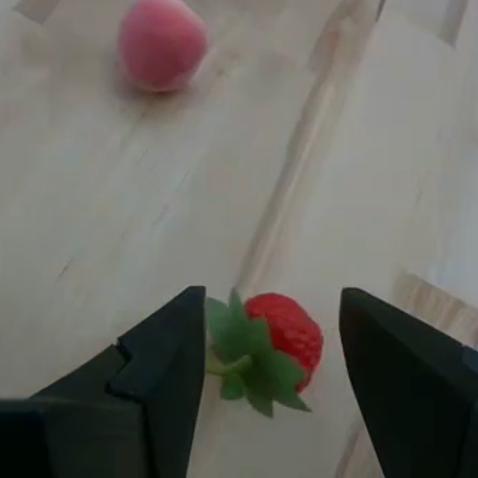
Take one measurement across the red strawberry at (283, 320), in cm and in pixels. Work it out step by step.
Real size ≈ 2.5 cm
Opposite edges: (267, 294), (315, 369)
Size in pixels = √((315 - 267)² + (369 - 294)²) = 89 px
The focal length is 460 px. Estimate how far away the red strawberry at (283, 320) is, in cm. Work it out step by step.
Distance from the camera = focal length · real size / size in pixels = 460 · 2.5 / 89 = 12.9 cm
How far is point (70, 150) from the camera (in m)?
0.156
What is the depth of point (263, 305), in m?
0.131
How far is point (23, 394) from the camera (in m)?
0.127
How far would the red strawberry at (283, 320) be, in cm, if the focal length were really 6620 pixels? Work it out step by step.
Distance from the camera = focal length · real size / size in pixels = 6620 · 2.5 / 89 = 186.0 cm
